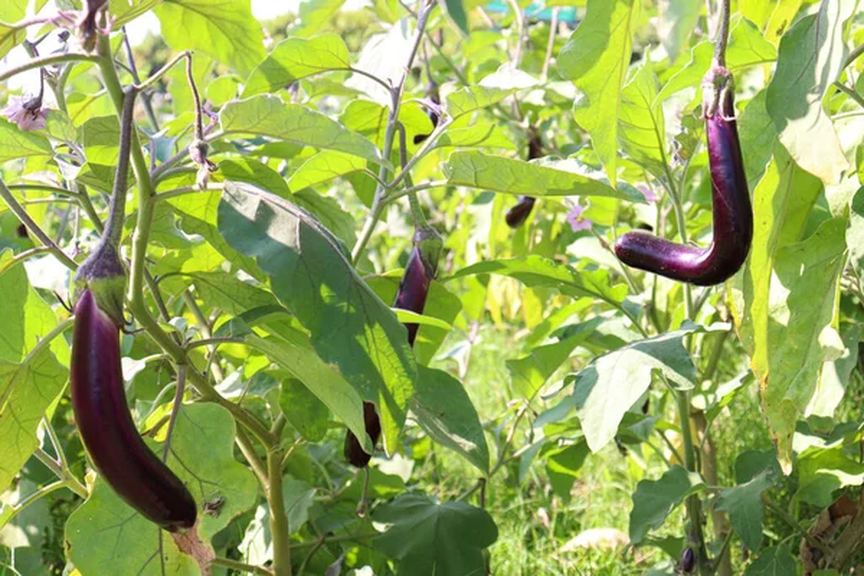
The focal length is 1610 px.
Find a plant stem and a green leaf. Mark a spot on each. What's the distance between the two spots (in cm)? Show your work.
Plant stem: pixel (121, 173), depth ≈ 109.4 cm
Green leaf: pixel (326, 298), depth ≈ 112.5 cm
Offset in the image plane ≈ 16.1 cm
Depth offset = 112.5 − 109.4 = 3.1 cm
Total distance = √(offset in the image plane² + depth offset²) = √(16.1² + 3.1²) = 16.4 cm
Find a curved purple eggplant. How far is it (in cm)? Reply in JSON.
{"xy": [120, 425], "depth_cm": 103.8}
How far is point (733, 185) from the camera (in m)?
1.14
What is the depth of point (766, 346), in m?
1.28
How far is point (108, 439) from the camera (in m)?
1.04
